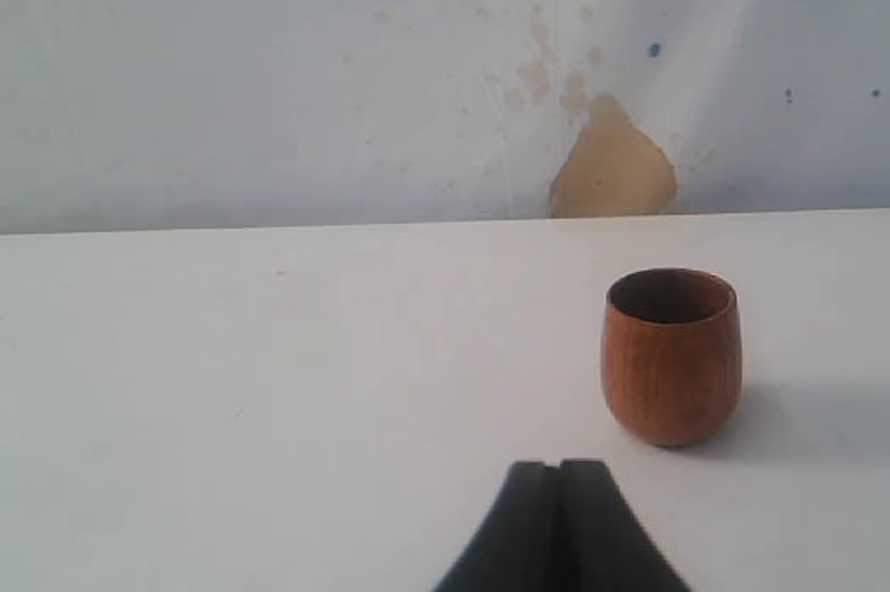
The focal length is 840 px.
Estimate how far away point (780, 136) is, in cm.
74.9
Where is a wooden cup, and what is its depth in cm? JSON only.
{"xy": [670, 363], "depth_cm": 40.8}
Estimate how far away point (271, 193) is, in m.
0.793
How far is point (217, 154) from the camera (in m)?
0.776
